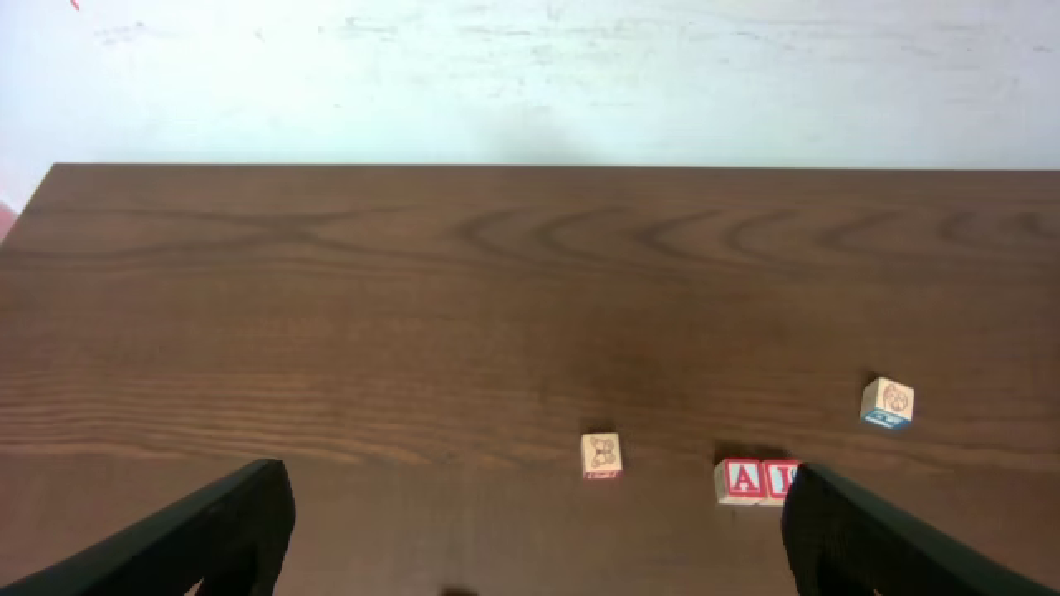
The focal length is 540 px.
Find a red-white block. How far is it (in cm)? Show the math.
Location: (737, 472)
Endpoints: (716, 481), (762, 481)
Span in the image = 762 - 716 = 46 px
True span ≈ 3.5 cm
Depth = focal length * true span / span in the image = 540 * 3.5 / 46 = 41.1 cm
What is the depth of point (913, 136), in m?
0.617
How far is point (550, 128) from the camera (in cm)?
63.6
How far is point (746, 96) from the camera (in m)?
0.589
